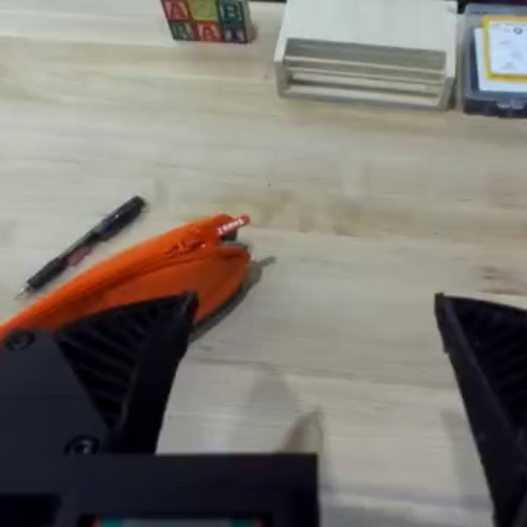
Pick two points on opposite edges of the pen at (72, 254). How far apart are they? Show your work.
Physical span ≈ 14.4 cm
Edge pixels: (17, 298), (143, 200)
Apparent span = sqrt((143 - 17)^2 + (298 - 200)^2) = 160 px
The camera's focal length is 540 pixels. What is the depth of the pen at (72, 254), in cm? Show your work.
Depth = focal length * physical span / apparent span = 540 * 14.4 / 160 = 48.6 cm
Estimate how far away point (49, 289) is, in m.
0.49
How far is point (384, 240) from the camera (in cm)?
51.0
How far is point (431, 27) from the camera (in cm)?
56.0
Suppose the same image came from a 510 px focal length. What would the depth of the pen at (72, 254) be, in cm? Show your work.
Depth = focal length * physical span / apparent span = 510 * 14.4 / 160 = 45.9 cm
